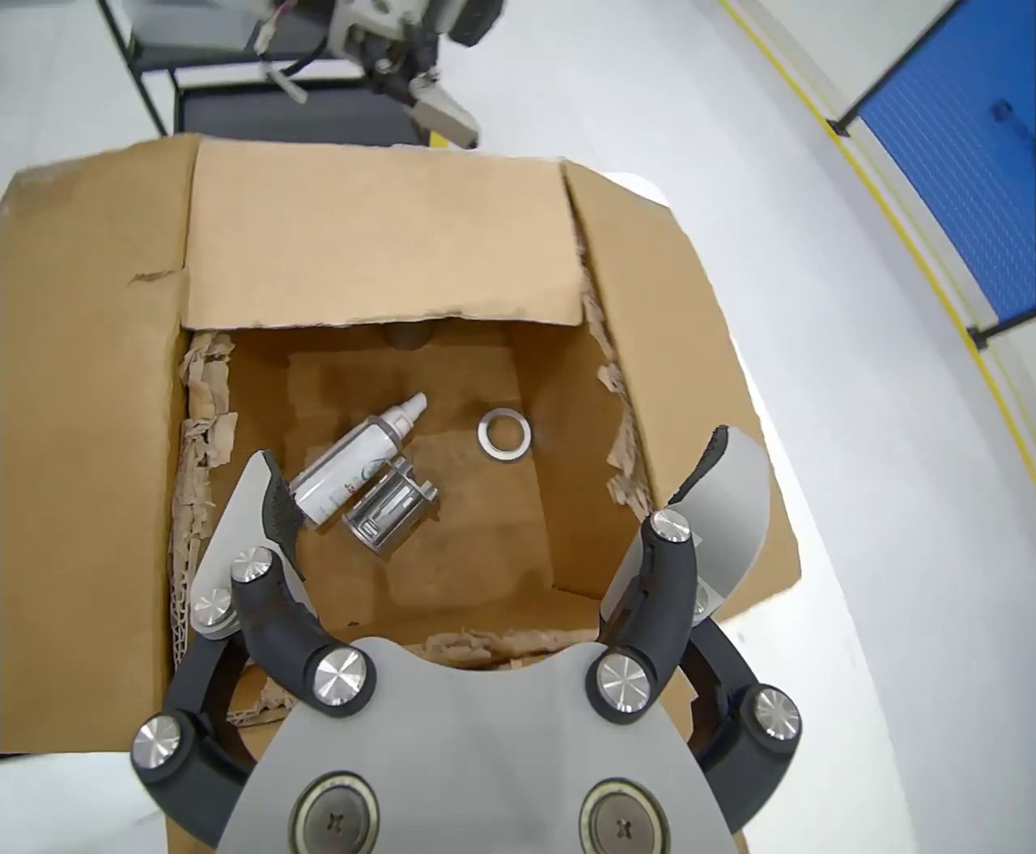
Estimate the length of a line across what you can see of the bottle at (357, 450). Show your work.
Real span ≈ 3.9 cm
Edges: (344, 436), (378, 472)
Span in pixels = √((378 - 344)² + (472 - 436)²) = 50 px
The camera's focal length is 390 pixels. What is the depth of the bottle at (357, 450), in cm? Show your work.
Distance = focal length · real span / span in pixels = 390 · 3.9 / 50 = 30.4 cm
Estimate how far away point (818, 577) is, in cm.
38.8
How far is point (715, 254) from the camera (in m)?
1.465
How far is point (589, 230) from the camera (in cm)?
25.3
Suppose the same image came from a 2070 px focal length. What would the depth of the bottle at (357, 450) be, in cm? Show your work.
Distance = focal length · real span / span in pixels = 2070 · 3.9 / 50 = 161.5 cm
